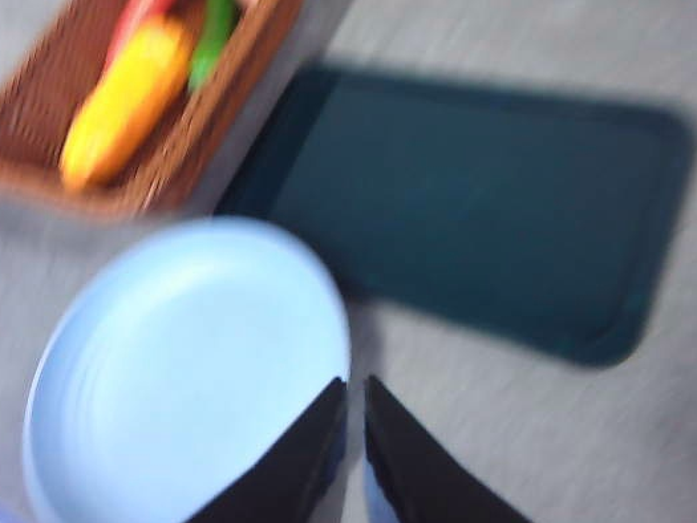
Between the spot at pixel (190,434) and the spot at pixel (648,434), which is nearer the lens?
I'd say the spot at pixel (648,434).

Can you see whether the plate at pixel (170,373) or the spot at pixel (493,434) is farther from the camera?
The plate at pixel (170,373) sits farther back.

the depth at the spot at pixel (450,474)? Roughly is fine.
Roughly 8 cm from the viewpoint.

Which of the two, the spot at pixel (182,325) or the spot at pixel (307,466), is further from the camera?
The farther one is the spot at pixel (182,325).

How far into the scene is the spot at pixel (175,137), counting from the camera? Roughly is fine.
The depth is 37 cm.

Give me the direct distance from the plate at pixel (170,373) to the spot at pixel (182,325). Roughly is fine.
Approximately 3 cm.

